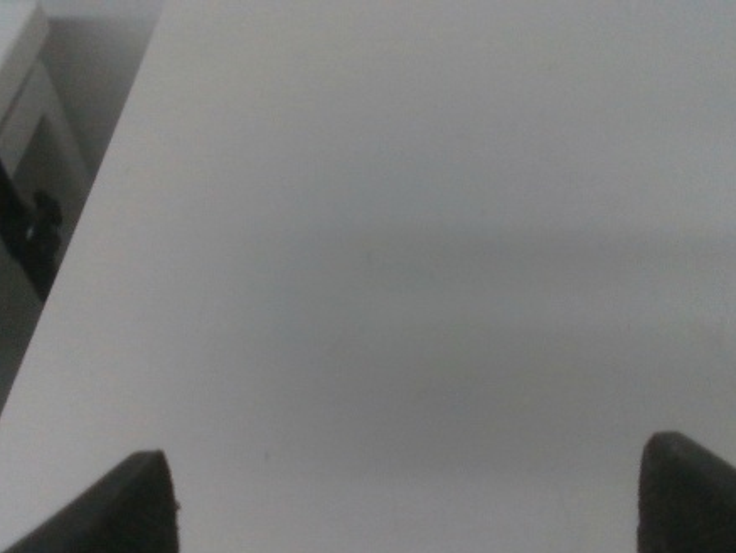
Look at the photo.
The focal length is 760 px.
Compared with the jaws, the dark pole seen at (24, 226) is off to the left.
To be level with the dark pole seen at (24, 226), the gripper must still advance 37.3 centimeters.
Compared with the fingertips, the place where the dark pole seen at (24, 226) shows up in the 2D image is higher.
